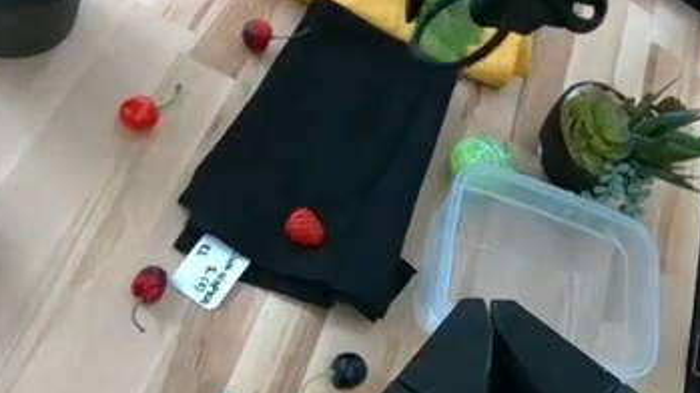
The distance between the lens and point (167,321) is 433 millimetres.
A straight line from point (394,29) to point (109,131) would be 244 millimetres long.
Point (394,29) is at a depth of 565 millimetres.
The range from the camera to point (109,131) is 471 millimetres.
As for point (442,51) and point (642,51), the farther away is point (642,51).
